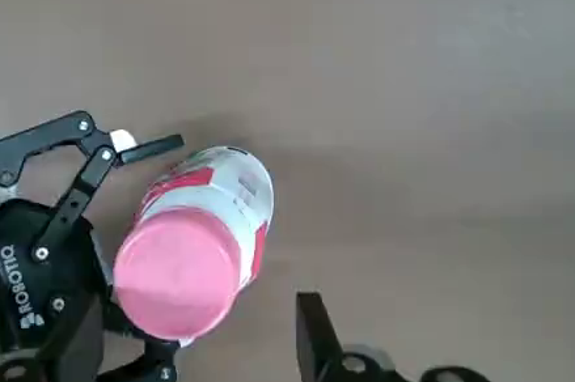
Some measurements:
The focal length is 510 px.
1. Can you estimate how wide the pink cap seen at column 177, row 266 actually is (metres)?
~0.039 m.
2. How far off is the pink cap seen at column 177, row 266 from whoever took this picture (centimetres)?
~15.8 cm.
